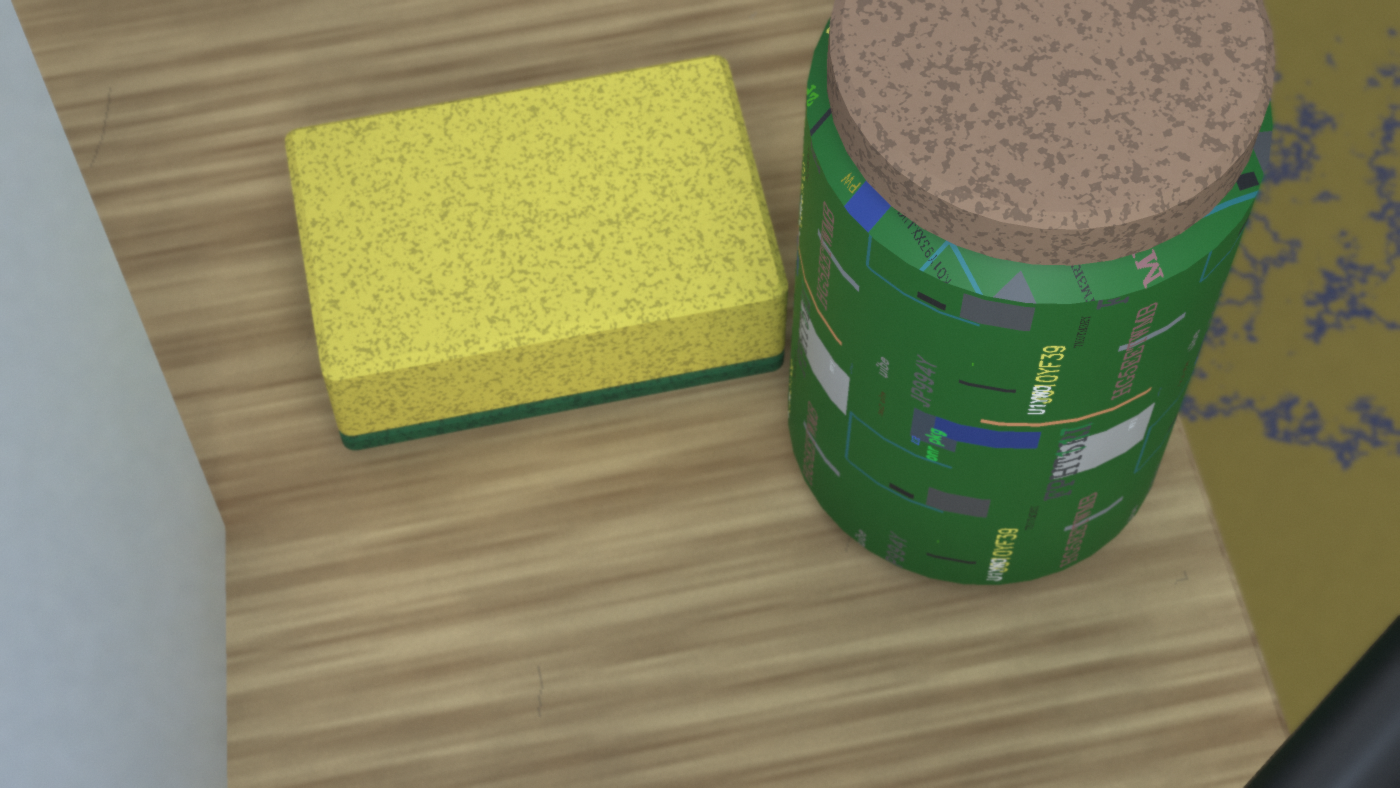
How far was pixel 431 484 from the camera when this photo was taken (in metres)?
0.525

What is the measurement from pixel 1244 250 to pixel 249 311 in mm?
980

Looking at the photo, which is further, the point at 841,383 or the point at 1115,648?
the point at 1115,648

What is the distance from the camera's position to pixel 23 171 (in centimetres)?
35.8

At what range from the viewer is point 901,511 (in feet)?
1.595

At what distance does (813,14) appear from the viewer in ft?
1.917

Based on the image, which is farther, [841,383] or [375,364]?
[375,364]

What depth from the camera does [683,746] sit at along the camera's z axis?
0.496 m

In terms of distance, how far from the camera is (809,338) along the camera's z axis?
47.0 centimetres

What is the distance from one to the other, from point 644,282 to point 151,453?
0.379 feet

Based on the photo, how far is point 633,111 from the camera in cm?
52.9

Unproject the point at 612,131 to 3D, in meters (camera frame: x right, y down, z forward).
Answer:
(-0.019, -0.057, 0.526)

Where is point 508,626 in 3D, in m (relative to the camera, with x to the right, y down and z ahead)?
(-0.040, 0.049, 0.509)

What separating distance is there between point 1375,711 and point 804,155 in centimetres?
13.7

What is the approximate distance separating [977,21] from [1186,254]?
0.053 metres

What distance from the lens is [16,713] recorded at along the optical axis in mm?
325

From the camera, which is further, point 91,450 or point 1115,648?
point 1115,648
